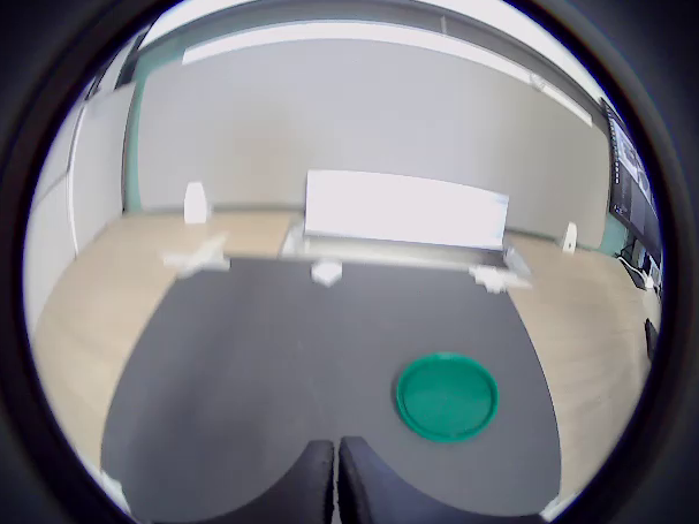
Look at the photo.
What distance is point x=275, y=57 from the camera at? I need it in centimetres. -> 35.0 cm.
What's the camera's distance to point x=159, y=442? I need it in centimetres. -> 14.9 cm.
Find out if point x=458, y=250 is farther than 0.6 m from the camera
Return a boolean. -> False
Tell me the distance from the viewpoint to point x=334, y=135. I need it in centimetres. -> 42.3 cm.
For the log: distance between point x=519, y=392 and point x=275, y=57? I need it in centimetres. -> 50.1 cm.
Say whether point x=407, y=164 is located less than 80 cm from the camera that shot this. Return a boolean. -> True
